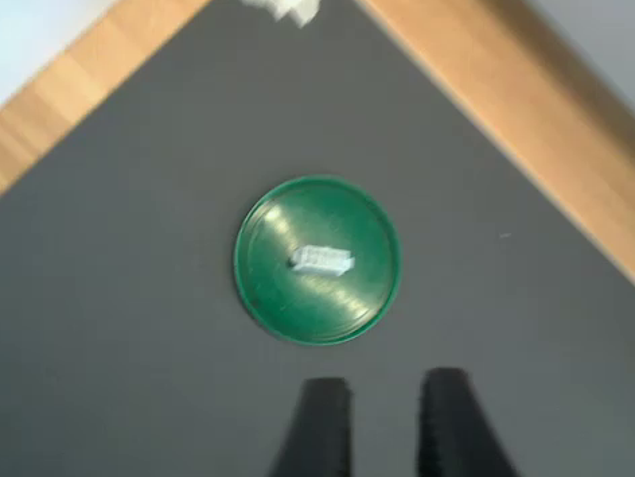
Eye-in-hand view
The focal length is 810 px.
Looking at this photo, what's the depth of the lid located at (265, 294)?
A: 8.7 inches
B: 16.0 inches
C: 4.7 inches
B
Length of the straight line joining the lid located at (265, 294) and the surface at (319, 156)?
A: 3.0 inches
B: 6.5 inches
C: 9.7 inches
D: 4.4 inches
A
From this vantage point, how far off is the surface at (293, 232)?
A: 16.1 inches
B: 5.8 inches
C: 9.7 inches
A
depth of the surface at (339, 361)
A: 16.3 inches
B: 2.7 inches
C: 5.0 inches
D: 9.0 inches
A
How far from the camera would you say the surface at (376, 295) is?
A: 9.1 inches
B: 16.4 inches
B
